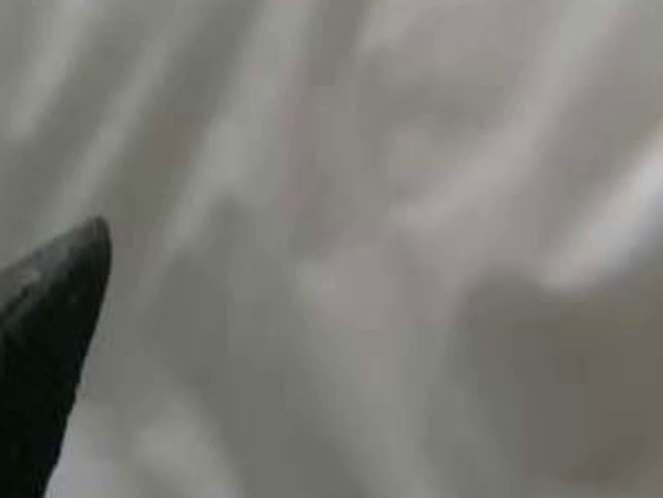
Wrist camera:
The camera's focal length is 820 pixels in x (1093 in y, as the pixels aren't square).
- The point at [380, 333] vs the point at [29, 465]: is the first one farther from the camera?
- Yes
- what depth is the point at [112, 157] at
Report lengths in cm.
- 23.2 cm
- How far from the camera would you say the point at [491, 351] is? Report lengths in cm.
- 23.8 cm
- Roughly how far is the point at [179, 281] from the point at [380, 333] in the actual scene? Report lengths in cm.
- 5.8 cm
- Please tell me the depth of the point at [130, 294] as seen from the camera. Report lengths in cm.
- 24.1 cm
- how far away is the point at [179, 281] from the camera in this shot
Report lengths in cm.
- 23.8 cm
